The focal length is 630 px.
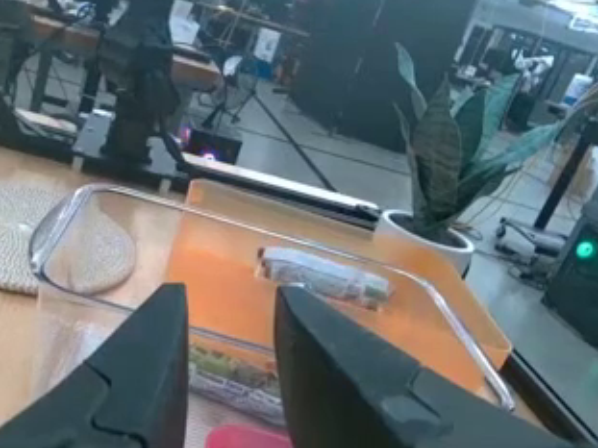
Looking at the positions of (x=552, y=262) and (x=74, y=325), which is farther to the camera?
(x=552, y=262)

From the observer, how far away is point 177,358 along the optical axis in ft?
0.265

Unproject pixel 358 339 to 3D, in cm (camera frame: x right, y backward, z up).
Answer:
(0.8, -8.8, -1.6)

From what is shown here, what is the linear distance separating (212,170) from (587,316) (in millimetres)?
2910

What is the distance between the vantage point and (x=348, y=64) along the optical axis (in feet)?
16.231

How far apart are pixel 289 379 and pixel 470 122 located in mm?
544

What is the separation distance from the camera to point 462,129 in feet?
1.992

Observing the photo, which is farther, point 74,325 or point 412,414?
point 74,325

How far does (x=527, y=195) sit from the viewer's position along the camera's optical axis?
4.676 meters

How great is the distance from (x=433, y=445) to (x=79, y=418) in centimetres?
3.5

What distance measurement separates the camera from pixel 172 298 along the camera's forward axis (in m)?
0.100

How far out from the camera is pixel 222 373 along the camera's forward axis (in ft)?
1.180

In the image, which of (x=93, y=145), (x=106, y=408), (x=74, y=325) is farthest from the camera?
(x=93, y=145)

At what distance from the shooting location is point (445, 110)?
596 millimetres

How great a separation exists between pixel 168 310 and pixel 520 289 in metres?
3.693

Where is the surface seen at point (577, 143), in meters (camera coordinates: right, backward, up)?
(1.630, -4.112, 0.486)

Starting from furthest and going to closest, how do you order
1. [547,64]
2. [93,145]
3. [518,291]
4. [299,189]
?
[547,64] > [518,291] > [299,189] > [93,145]

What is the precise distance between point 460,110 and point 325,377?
55.7 centimetres

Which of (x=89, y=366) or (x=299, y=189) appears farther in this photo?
(x=299, y=189)

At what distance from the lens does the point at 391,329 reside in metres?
0.428

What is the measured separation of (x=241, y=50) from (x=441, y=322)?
4713 mm

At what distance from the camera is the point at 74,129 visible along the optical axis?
28.73 inches

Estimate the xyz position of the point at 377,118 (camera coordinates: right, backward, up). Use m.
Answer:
(0.577, -5.027, 0.823)
